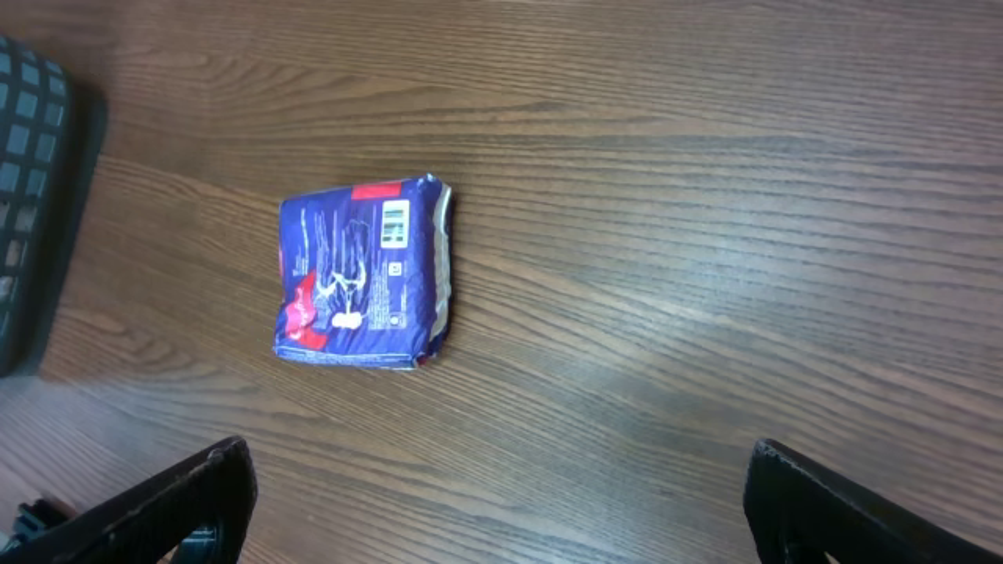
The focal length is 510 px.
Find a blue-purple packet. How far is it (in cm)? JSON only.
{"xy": [364, 234], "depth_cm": 34.4}
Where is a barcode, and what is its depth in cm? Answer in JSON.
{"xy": [398, 206], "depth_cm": 33.9}
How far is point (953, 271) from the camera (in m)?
0.278
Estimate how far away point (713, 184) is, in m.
0.326
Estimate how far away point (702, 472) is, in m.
0.314
